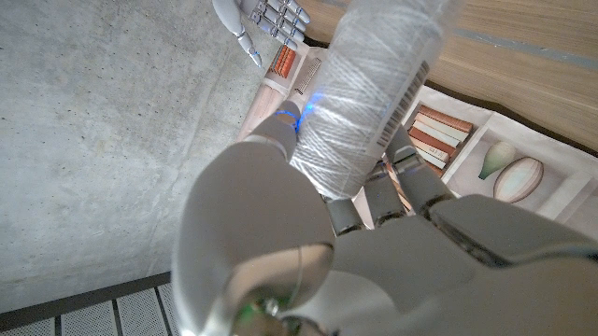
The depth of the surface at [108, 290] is 112.6 centimetres.
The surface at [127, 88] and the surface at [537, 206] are 119.1 centimetres apart.
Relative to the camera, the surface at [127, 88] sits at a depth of 73.4 centimetres.
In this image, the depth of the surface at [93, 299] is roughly 106.4 centimetres.
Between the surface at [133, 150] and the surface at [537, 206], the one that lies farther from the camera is the surface at [133, 150].
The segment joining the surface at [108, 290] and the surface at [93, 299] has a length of 6.6 centimetres.
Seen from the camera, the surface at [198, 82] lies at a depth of 87.4 centimetres.
